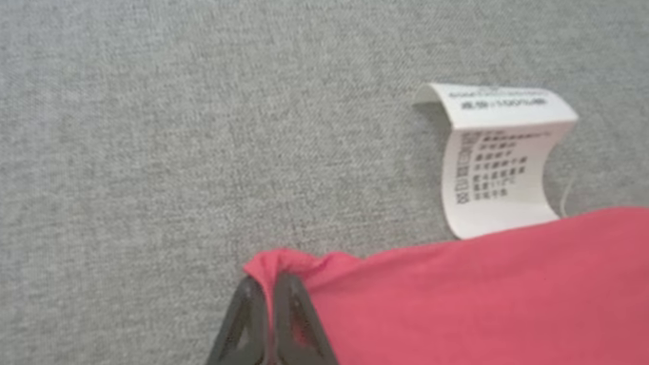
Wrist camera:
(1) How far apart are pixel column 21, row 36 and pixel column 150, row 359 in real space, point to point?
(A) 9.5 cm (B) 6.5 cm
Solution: A
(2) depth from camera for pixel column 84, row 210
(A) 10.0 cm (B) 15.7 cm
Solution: A
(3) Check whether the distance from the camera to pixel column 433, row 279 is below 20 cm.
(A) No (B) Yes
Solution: B
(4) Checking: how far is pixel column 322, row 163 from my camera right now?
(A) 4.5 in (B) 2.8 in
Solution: A
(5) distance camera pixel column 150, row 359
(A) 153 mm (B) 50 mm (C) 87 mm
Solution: C
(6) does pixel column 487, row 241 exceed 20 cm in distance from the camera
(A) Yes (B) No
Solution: B
